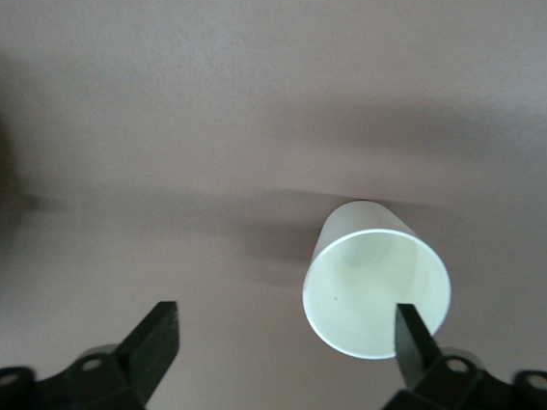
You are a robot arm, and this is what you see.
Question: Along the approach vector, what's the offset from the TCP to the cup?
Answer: Something like 0.11 m.

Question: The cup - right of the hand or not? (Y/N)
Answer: Y

